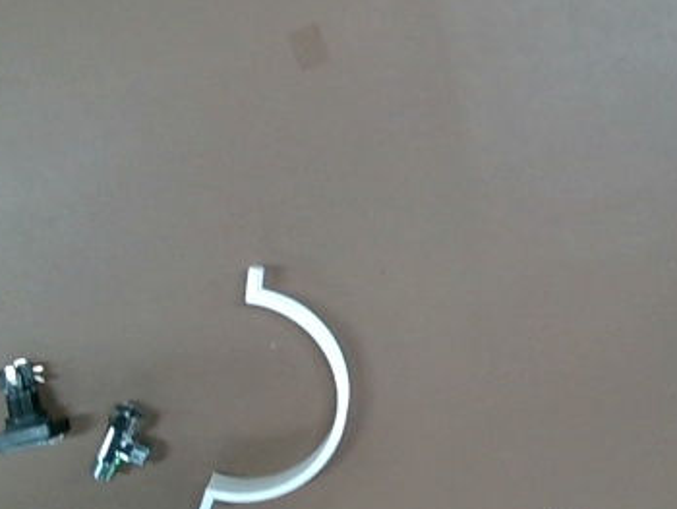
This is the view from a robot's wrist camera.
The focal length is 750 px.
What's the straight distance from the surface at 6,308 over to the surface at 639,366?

Just about 0.479 m.

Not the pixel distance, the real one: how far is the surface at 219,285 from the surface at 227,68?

Somewhere around 0.159 m.

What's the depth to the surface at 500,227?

It's about 0.548 m away.

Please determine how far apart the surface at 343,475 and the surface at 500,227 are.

Estimated: 0.223 m.

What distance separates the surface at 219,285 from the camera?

It's 0.566 m away.

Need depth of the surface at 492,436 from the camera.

About 0.565 m.

